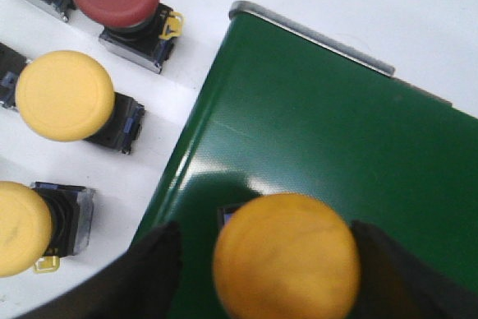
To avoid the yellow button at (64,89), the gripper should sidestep right.
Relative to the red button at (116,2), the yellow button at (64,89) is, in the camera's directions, 0.019 meters to the left, 0.038 meters down and 0.006 meters back.
